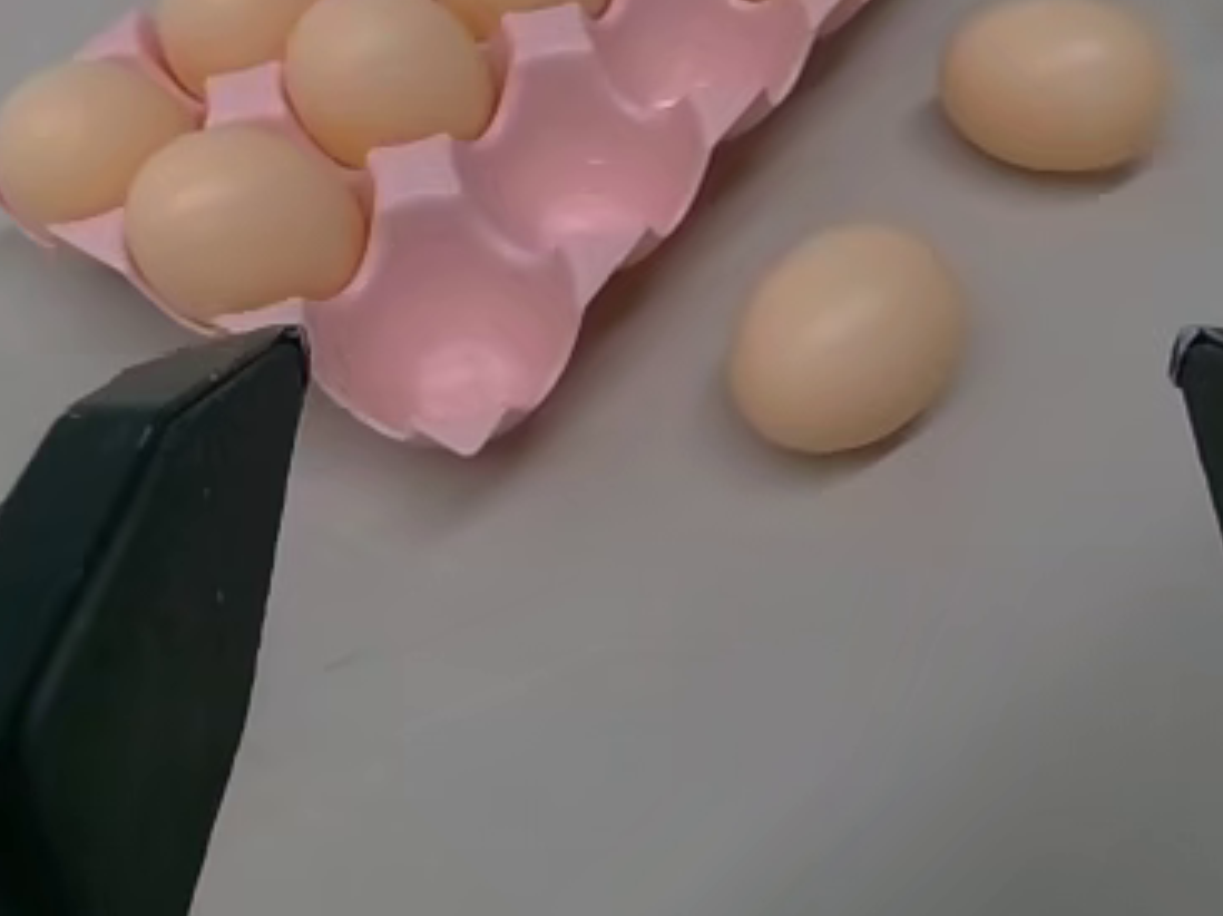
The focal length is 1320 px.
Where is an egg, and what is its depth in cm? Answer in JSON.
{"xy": [853, 332], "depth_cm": 21.9}
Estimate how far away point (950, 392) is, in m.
0.244
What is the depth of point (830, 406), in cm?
22.0
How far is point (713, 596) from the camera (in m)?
0.219
